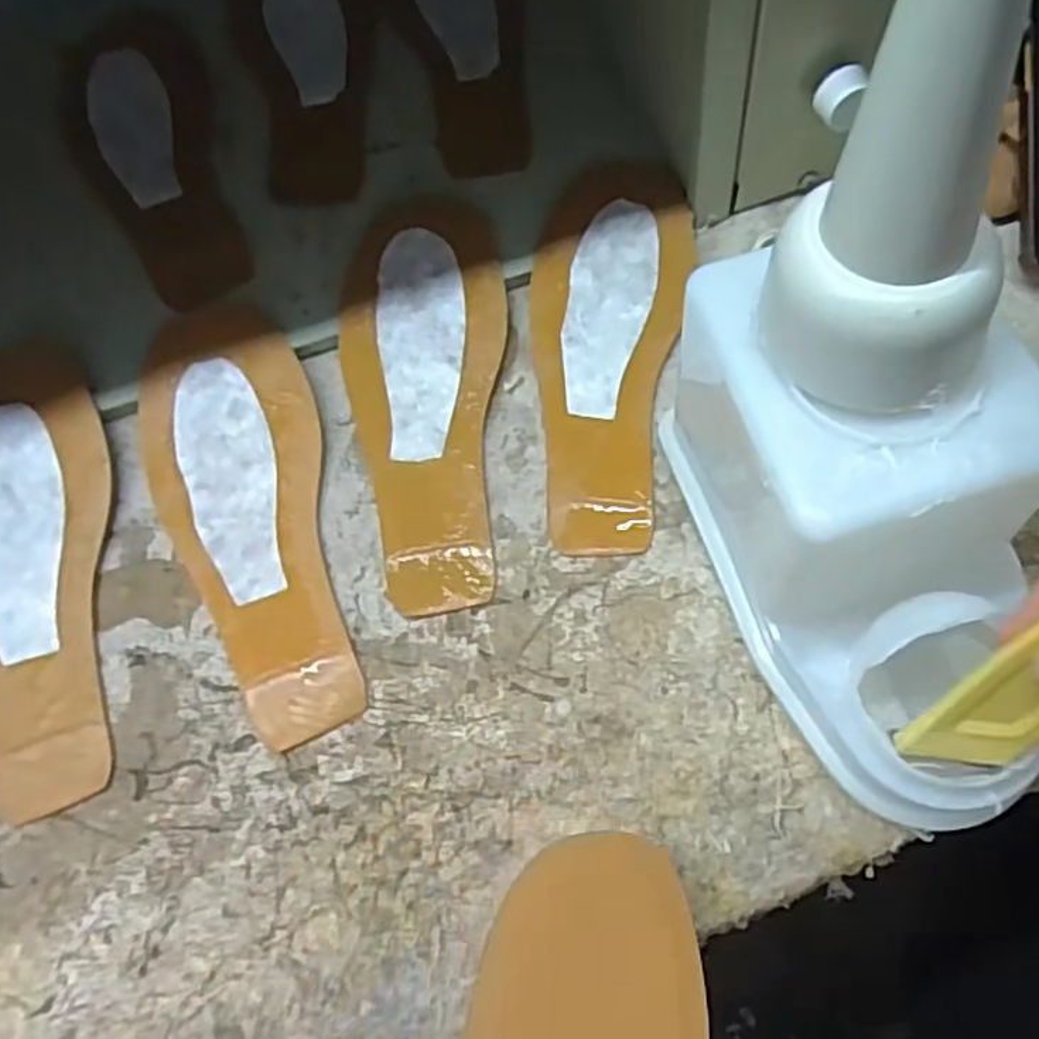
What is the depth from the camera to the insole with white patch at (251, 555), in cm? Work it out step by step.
Edge pixels: (200, 310), (306, 742)
Real span parallel to the image plane ≈ 20.0 cm
Span in the image = √((306 − 200)² + (742 − 310)²) = 445 px
Focal length ≈ 850 px
Depth = focal length × real span ÷ span in the image = 850 × 20.0 ÷ 445 = 38.2 cm
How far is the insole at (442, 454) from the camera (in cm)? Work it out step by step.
Edge pixels: (421, 198), (421, 615)
Real span parallel to the image plane ≈ 19.7 cm
Span in the image = 615 − 198 = 417 px
Depth = focal length × real span ÷ span in the image = 850 × 19.7 ÷ 417 = 40.2 cm
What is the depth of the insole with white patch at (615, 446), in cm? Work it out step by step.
Edge pixels: (630, 163), (568, 556)
Real span parallel to the image plane ≈ 19.2 cm
Span in the image = √((630 − 568)² + (556 − 163)²) = 398 px
Depth = focal length × real span ÷ span in the image = 850 × 19.2 ÷ 398 = 41.0 cm
